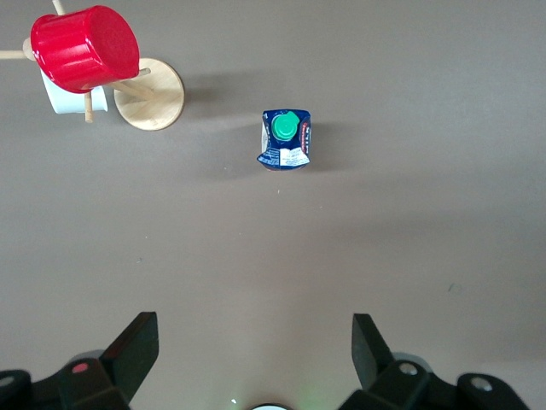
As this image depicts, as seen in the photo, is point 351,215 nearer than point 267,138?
No

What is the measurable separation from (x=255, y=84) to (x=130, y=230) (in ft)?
1.204

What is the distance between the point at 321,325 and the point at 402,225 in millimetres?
260

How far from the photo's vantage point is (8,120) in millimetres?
611

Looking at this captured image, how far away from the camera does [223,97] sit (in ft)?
1.966

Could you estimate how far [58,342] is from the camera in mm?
696

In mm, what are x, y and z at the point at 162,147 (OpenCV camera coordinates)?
(-212, -115, 618)

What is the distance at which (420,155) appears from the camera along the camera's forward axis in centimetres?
61.2

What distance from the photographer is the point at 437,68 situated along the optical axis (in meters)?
0.584

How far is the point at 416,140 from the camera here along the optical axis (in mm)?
607

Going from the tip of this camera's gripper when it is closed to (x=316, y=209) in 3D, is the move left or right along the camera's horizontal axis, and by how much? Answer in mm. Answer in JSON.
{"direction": "right", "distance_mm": 89}

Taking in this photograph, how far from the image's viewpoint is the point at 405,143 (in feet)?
1.997

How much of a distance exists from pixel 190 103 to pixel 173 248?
0.912ft

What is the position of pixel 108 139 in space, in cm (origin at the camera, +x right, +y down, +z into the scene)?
(-31.3, -12.9, 61.6)

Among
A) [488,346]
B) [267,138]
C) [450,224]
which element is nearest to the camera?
[267,138]

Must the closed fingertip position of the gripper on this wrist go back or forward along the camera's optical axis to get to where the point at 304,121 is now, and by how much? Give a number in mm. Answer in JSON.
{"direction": "forward", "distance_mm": 263}

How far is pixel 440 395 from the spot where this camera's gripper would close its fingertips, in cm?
8.9

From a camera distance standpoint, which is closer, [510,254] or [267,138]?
[267,138]

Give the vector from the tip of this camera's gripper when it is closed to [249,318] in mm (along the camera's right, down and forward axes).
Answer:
(-43, 163, 514)

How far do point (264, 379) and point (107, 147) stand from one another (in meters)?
0.570

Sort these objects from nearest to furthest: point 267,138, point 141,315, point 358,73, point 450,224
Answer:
point 141,315, point 267,138, point 358,73, point 450,224

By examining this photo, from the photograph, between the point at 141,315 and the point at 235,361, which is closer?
the point at 141,315

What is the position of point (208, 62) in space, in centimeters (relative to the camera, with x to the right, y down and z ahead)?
(-12.0, -26.1, 58.8)

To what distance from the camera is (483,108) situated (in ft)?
1.950

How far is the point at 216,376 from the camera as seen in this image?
2.313 feet

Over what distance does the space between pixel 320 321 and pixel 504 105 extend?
53.5cm

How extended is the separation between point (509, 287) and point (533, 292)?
0.050 meters
